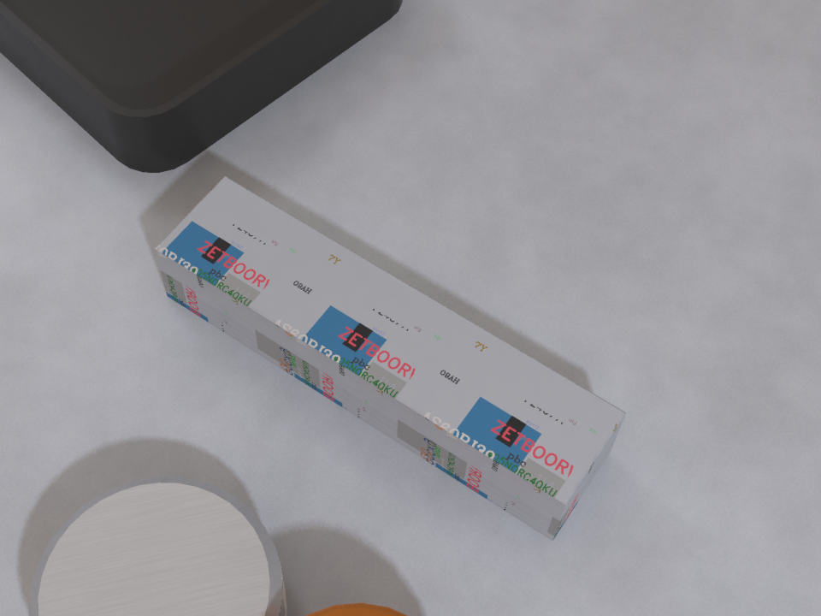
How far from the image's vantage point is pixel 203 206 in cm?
48.9

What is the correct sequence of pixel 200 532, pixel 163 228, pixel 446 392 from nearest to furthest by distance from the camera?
1. pixel 200 532
2. pixel 446 392
3. pixel 163 228

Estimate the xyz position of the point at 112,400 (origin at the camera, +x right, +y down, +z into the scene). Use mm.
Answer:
(-118, 37, 484)

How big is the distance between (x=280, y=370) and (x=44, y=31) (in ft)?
0.712

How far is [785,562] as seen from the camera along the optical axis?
18.01 inches

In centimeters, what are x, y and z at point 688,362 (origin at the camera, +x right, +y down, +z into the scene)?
(11.4, 2.2, 50.1)

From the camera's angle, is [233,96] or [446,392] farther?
[233,96]

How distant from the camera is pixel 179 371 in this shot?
492mm

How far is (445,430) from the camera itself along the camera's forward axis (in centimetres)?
44.2

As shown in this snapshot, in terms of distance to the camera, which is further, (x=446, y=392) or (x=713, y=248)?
(x=713, y=248)

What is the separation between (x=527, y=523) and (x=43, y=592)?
175mm

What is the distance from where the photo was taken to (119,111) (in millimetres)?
512

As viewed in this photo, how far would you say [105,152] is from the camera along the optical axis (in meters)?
0.548

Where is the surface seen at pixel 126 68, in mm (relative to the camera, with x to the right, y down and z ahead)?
(-133, -112, 570)

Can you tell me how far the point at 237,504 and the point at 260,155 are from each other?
0.604 feet

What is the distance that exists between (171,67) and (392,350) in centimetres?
20.2

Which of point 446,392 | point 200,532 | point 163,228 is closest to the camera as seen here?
point 200,532

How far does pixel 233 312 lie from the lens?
479mm

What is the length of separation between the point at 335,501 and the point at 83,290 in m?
0.143

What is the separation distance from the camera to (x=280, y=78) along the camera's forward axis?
559mm

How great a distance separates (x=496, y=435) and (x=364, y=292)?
0.254 ft

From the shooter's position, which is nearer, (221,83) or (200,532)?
(200,532)

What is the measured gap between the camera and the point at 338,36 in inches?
22.49
